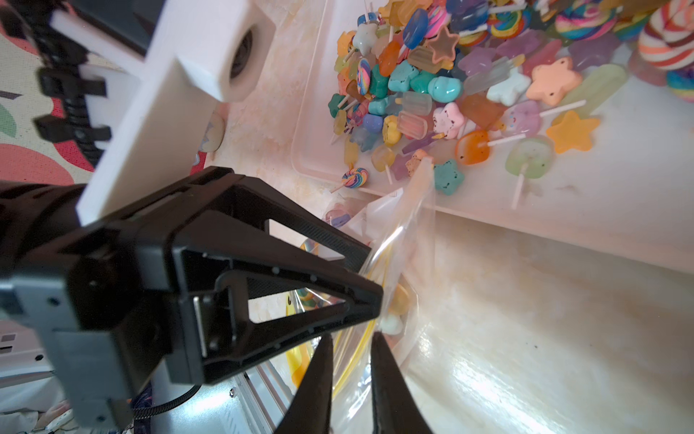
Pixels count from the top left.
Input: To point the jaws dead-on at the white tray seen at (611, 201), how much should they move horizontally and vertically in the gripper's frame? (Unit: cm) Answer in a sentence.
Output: The gripper should go 13 centimeters to the right and 4 centimeters up.
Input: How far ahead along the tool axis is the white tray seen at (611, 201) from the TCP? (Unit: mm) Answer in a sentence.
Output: Ignoring sideways offset, the white tray seen at (611, 201) is ahead of the fingertips along the approach axis by 50 millimeters.
